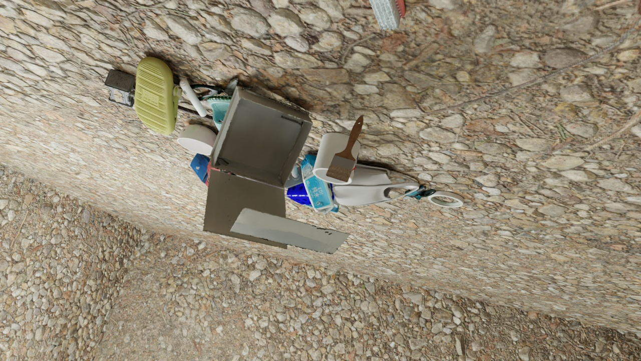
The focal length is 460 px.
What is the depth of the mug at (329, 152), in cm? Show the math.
Edge pixels: (343, 133), (331, 183)
Real size across the line of sight ≈ 11.9 cm
Apparent size = √((343 - 331)² + (183 - 133)²) = 51 px
Distance from the camera = focal length × real size / apparent size = 460 × 11.9 / 51 = 107.3 cm
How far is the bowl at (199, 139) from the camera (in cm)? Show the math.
Edge pixels: (180, 132), (214, 144)
Real size across the line of sight ≈ 9.4 cm
Apparent size = √((214 - 180)² + (144 - 132)²) = 36 px
Distance from the camera = focal length × real size / apparent size = 460 × 9.4 / 36 = 120.1 cm
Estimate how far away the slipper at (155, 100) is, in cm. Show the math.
Edge pixels: (162, 60), (151, 129)
Real size across the line of sight ≈ 14.8 cm
Apparent size = √((162 - 151)² + (129 - 60)²) = 70 px
Distance from the camera = focal length × real size / apparent size = 460 × 14.8 / 70 = 97.3 cm
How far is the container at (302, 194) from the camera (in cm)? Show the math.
Edge pixels: (286, 194), (334, 195)
Real size across the line of sight ≈ 13.8 cm
Apparent size = √((334 - 286)² + (195 - 194)²) = 48 px
Distance from the camera = focal length × real size / apparent size = 460 × 13.8 / 48 = 132.2 cm
